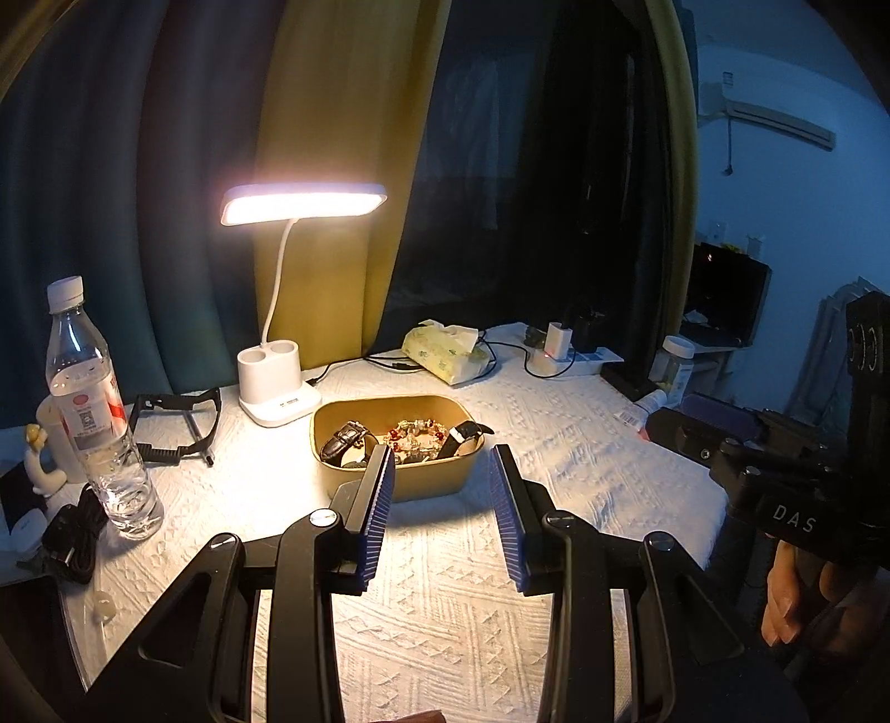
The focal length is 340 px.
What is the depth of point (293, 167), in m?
0.36
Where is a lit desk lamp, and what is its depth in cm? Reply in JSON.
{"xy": [277, 389], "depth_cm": 41.9}
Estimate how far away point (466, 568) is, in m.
0.25
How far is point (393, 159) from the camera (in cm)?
41.9
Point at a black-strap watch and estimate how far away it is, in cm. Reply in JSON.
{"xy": [464, 437], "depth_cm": 29.6}
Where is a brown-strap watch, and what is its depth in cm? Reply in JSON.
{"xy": [345, 440], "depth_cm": 28.2}
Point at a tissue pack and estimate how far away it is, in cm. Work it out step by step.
Pixel: (445, 356)
Edges: (433, 375), (465, 327)
Size in pixels = √((465 − 433)² + (375 − 327)²) = 58 px
Physical size ≈ 9.1 cm
Depth = focal length × physical size ÷ size in pixels = 340 × 9.1 ÷ 58 = 53.3 cm
